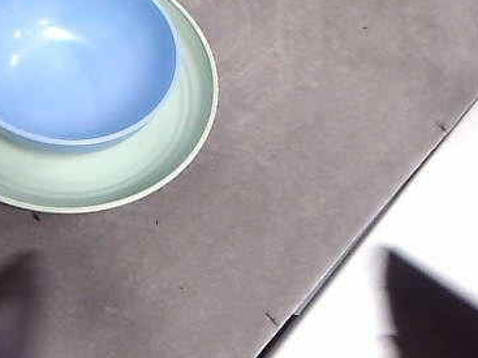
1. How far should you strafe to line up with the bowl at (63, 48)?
10.4 cm to the left
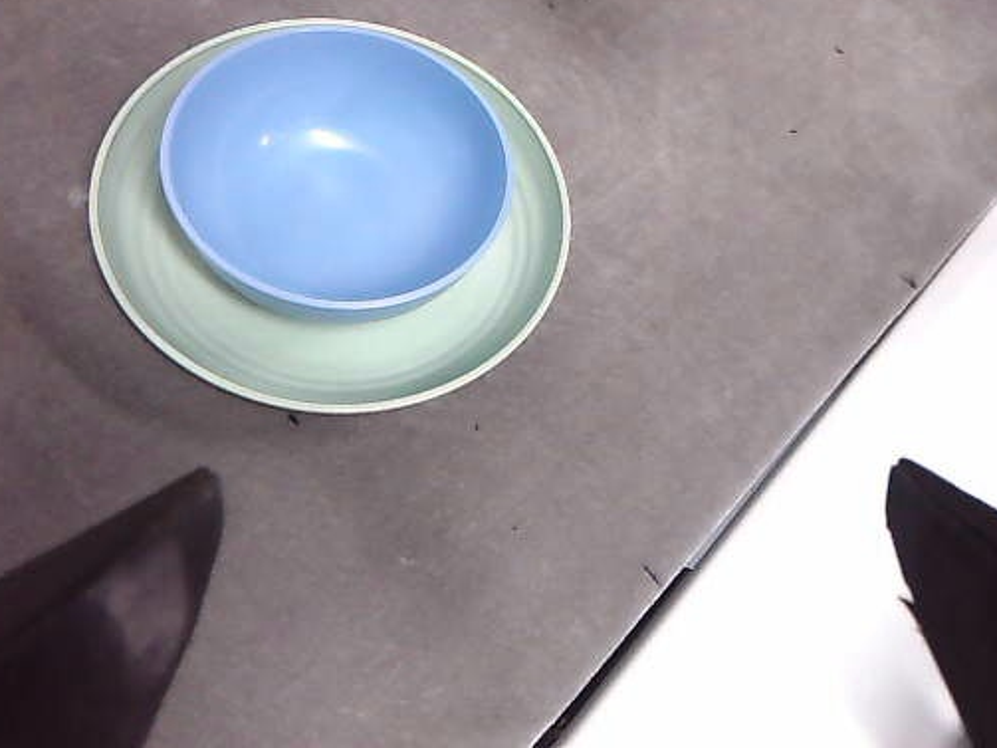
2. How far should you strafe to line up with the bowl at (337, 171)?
10.1 cm to the left
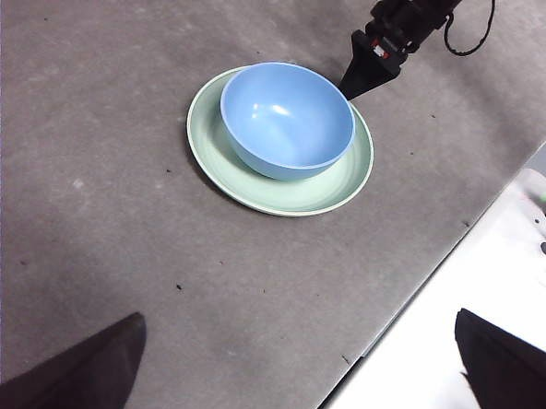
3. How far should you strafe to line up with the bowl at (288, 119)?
1.7 cm to the left
